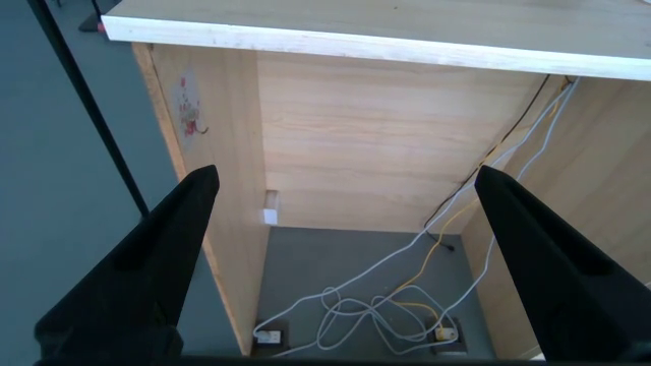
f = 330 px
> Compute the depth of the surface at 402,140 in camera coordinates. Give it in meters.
0.989 m.
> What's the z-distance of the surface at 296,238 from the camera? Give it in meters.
1.274 m.
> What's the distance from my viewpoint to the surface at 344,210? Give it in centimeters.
122.9 cm.
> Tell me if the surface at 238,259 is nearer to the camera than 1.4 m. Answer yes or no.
Yes.
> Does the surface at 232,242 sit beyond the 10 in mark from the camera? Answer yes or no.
Yes.
